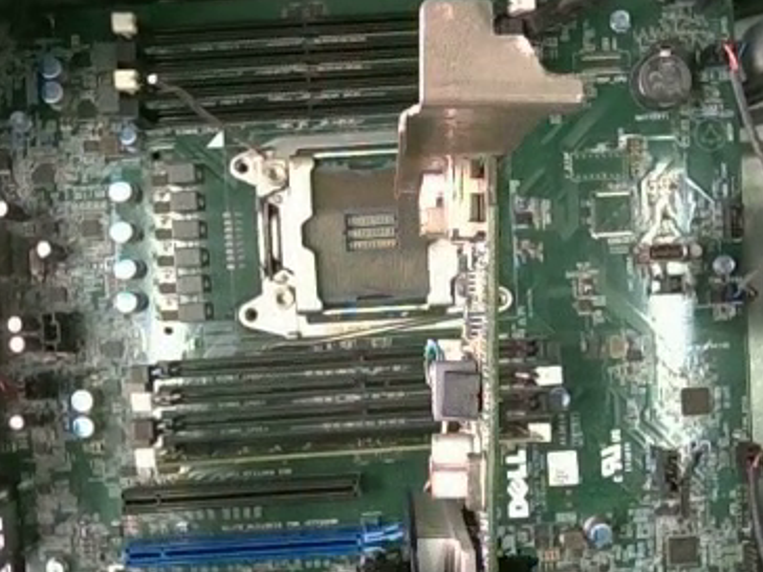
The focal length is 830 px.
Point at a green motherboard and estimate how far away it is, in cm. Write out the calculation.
Location: (212, 489)
Endpoints: (0, 367), (741, 309)
Apparent size = √((741 - 0)² + (367 - 309)²) = 743 px
Real size ≈ 28.4 cm
Distance from the camera = focal length · real size / apparent size = 830 · 28.4 / 743 = 31.7 cm
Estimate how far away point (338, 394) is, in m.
0.314
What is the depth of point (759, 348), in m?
0.331
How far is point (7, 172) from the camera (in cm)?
31.0
